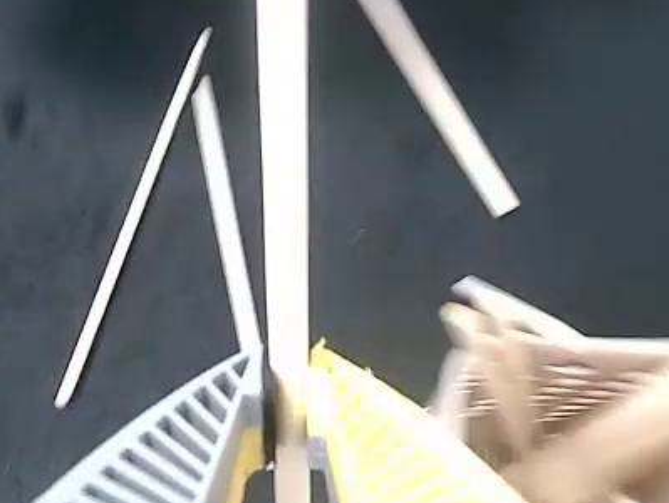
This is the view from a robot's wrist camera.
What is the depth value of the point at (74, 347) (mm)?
399 mm or so.
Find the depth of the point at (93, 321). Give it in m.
I'd say 0.403 m.
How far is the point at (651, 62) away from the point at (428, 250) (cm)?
Around 18.1 cm.
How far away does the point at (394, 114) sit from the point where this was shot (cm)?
Maybe 44.9 cm.
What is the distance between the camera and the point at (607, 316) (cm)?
Depth: 40.0 cm.
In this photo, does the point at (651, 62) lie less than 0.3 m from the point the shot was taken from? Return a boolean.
false
